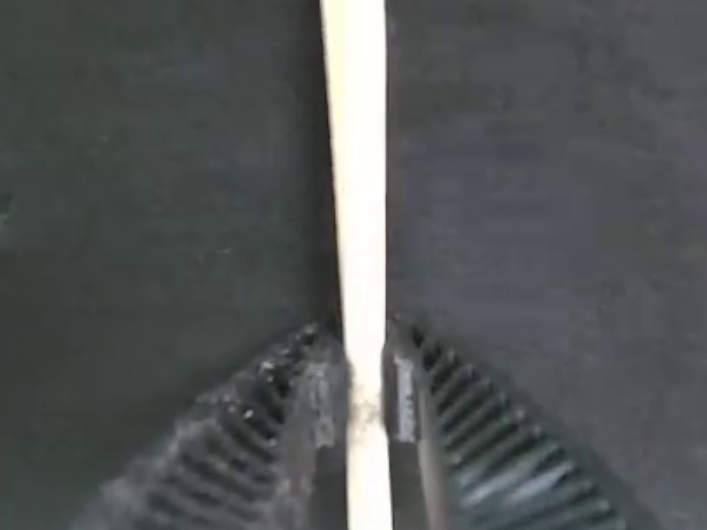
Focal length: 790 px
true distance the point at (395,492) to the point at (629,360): 0.047 meters
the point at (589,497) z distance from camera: 0.094 meters
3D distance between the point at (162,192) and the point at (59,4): 0.029 meters
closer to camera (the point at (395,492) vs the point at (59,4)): the point at (59,4)
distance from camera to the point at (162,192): 0.121 meters
